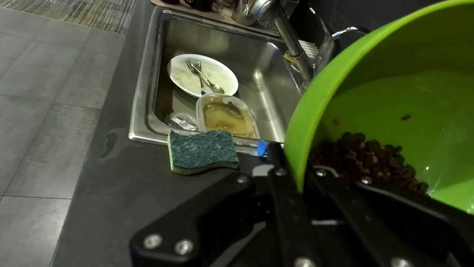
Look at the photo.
Question: Hooking the green bowl at (400, 75) and towing it leftward across the picture would take it which way, toward the centre or away from the centre?
Answer: toward the centre

Question: If I pad the canvas so the green bowl at (400, 75) ends up centred, which side needs no padding, right or left?
Answer: left

